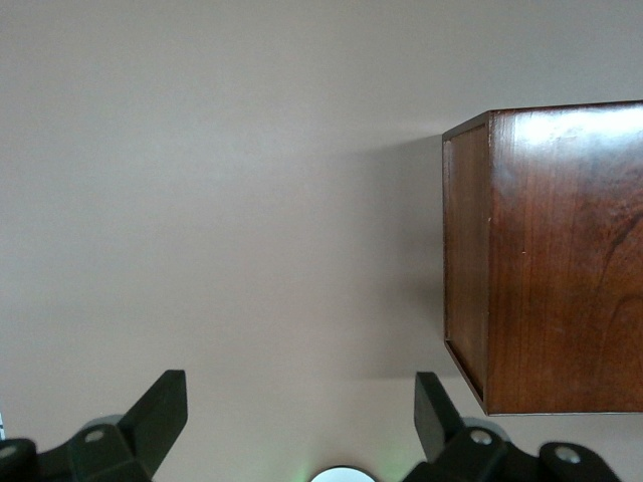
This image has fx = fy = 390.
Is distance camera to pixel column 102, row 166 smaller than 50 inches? yes
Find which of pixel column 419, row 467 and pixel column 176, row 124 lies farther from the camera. pixel column 176, row 124
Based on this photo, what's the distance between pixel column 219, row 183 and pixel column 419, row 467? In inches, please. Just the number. 23.9
